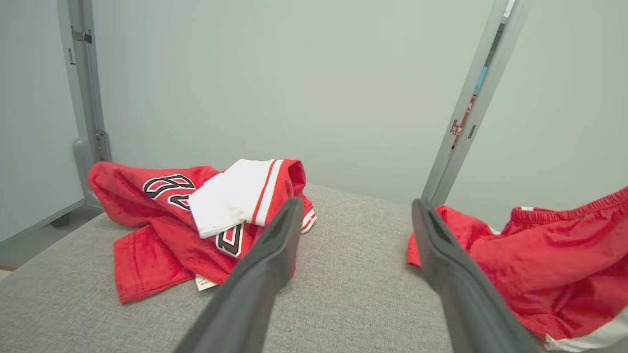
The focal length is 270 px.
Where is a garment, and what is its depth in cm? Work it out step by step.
Location: (584, 265)
Endpoints: (572, 210), (595, 347)
Apparent size = sqrt((595 - 572)^2 + (347 - 210)^2) = 139 px
Actual size: about 14.6 cm
Distance from the camera = focal length * actual size / apparent size = 270 * 14.6 / 139 = 28.4 cm
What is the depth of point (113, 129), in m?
0.80
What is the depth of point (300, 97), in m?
0.72
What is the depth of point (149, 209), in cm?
28.3
